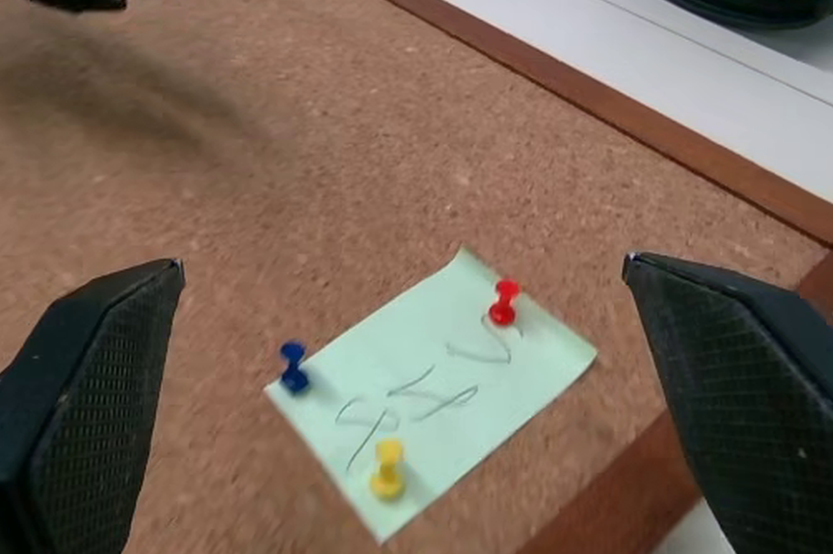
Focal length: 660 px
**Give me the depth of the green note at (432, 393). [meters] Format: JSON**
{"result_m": 0.170}

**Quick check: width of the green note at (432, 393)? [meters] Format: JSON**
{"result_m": 0.050}

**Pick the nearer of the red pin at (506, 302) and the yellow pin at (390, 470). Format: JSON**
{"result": "yellow pin"}

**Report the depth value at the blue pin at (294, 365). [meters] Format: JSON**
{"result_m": 0.167}

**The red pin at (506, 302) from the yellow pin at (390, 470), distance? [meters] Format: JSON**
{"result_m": 0.056}

